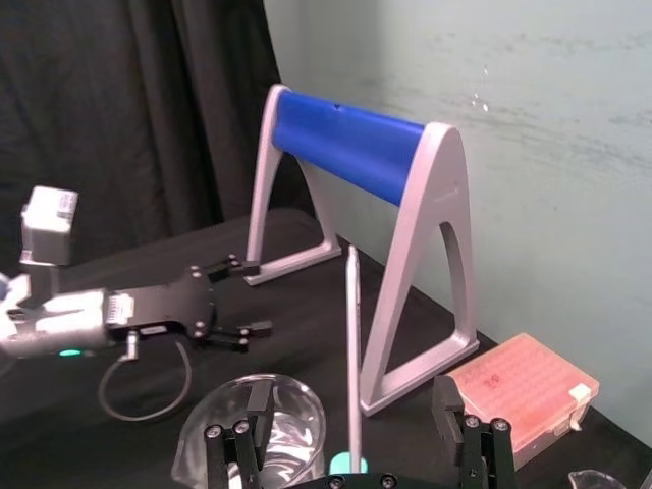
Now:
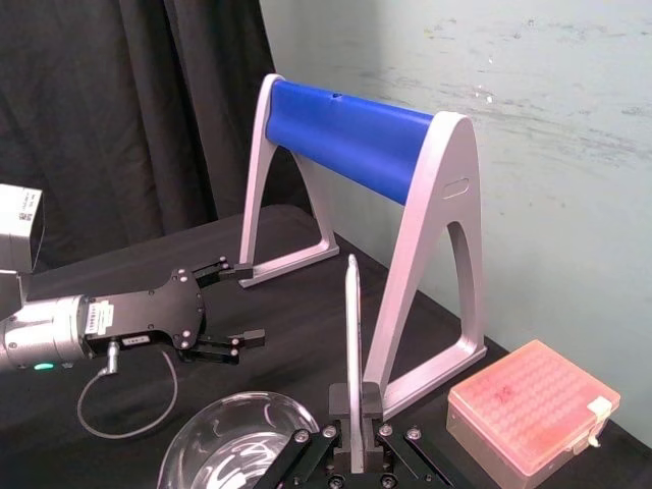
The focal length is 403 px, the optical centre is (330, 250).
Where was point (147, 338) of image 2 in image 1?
[163, 328]
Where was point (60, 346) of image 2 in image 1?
[85, 334]
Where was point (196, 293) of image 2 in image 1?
[208, 288]
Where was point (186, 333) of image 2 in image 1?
[199, 324]
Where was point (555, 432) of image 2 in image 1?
[538, 415]
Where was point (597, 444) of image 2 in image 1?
[578, 428]
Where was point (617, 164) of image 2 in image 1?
[605, 169]
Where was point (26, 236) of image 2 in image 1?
[63, 232]
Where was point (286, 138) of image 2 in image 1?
[292, 145]
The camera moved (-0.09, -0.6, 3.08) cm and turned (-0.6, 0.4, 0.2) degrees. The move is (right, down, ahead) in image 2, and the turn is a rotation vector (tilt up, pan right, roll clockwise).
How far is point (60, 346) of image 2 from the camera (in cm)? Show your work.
Same point in image 1: (85, 334)
Lens distortion: small
Without the rotation = (85, 334) rotated by (0.6, -0.4, -0.2) degrees = (82, 331)
Shift in x = 82 - 60 = 22 px
Pixels from centre = 82 - 330 = -248 px
Depth = (focal length * move right - pixels from centre * move ahead) / shift = (403 * (-0.09) - (-248) * 3.08) / 22 = (-36.27 - (-763.84)) / 22 = 727.57 / 22 = 33.1 cm
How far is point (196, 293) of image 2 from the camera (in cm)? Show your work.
Same point in image 1: (208, 288)
Lens distortion: small
Without the rotation = (208, 288) rotated by (0.6, -0.4, -0.2) degrees = (205, 284)
Shift in x = 205 - 196 = 9 px, too small to triangulate
Depth: about 37.1 cm
